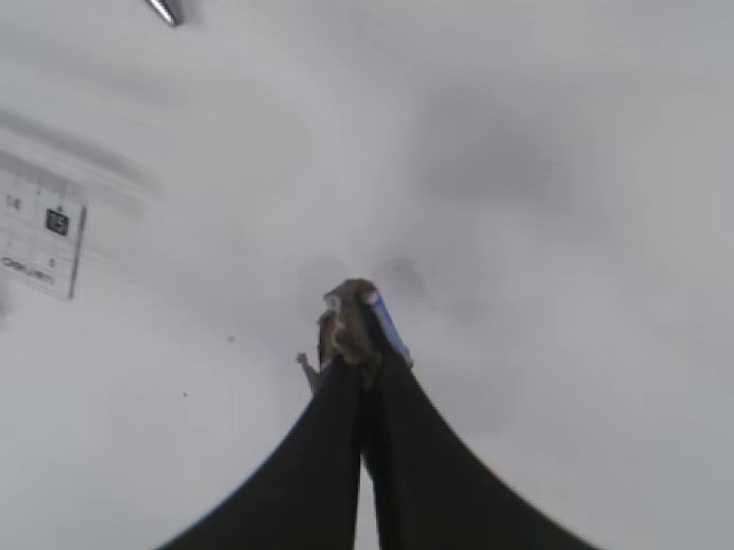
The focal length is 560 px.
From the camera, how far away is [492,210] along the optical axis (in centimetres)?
13.5

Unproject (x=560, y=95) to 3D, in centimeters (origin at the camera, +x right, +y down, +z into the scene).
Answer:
(4.1, -3.4, 12.3)

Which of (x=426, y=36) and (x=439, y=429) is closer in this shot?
(x=439, y=429)

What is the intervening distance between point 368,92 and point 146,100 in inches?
1.99

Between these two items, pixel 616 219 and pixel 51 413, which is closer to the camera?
pixel 616 219

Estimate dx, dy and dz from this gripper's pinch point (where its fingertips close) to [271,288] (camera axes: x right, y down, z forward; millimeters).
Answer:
(-25, -16, 26)

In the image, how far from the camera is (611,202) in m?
0.132

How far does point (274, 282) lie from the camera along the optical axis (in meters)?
0.146

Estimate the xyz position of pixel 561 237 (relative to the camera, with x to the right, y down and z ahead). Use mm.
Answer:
(46, -4, 137)

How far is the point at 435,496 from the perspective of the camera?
70 mm

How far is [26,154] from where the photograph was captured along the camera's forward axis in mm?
134

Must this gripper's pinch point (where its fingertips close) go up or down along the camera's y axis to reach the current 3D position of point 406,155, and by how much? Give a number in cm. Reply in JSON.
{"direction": "up", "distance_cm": 4.8}

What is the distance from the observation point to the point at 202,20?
0.121 m

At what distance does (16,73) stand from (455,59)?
0.098 meters

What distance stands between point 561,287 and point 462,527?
0.091 m

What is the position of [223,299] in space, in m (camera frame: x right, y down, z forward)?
(-0.039, 0.012, 0.149)

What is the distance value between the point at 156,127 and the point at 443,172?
6.7 cm

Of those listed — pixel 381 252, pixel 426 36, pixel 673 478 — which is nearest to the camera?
pixel 426 36

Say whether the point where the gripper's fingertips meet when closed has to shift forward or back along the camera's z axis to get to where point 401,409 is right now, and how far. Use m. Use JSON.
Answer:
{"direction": "back", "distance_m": 0.029}

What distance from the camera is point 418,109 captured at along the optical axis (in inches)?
4.96

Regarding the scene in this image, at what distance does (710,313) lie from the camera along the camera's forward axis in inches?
5.61

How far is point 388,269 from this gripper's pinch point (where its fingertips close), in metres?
0.031

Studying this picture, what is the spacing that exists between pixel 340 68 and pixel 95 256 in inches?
3.13

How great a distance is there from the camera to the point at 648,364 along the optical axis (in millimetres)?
150

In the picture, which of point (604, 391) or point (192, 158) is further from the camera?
point (604, 391)

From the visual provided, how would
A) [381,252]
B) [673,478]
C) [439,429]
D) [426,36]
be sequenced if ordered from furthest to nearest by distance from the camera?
[673,478]
[381,252]
[426,36]
[439,429]

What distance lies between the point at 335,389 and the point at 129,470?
112 millimetres
